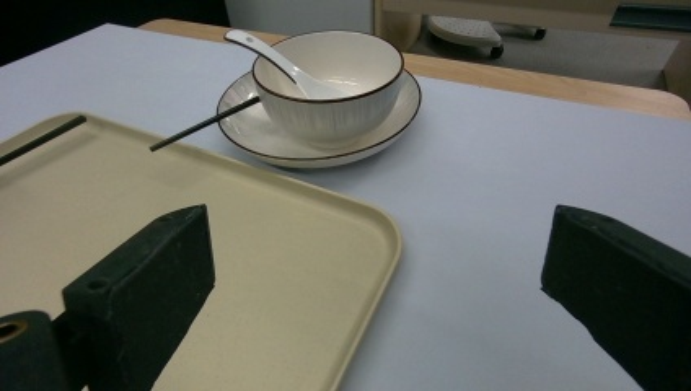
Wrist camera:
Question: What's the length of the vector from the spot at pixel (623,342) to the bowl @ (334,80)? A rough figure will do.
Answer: My estimate is 29 cm.

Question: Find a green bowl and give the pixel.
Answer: There isn't a green bowl in this view.

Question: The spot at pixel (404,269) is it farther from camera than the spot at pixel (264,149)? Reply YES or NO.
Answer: NO

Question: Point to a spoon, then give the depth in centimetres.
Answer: (269,56), 28 cm

